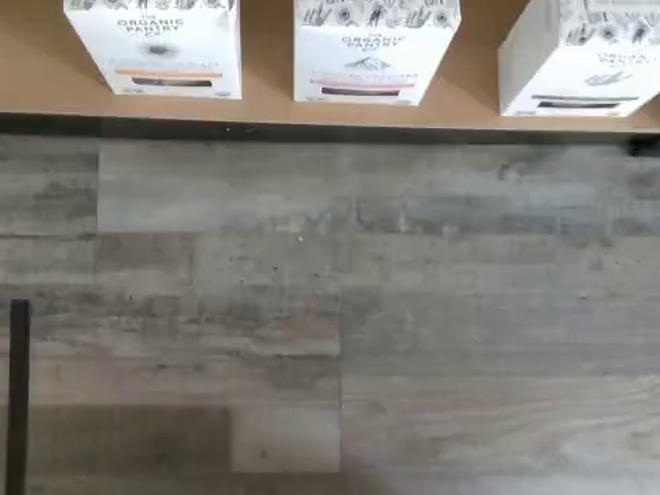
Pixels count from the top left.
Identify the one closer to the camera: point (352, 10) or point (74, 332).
Point (352, 10)
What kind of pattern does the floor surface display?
A weathered wood-grain plank pattern
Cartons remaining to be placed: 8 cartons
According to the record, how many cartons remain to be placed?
There are 8 cartons remaining to be placed.
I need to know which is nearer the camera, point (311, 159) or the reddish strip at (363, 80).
The reddish strip at (363, 80)
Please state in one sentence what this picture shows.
The picture shows white printed boxes standing on a tan shelf above a grey floor with a wood-plank appearance.
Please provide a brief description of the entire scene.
The view looks down at a tan shelf along the top of the image, on which white boxes with dark illustrated patterns are spaced apart. Below the shelf lies a largely empty grey floor with a wood-plank look. A thin, dark, upright bar is visible at the lower left.
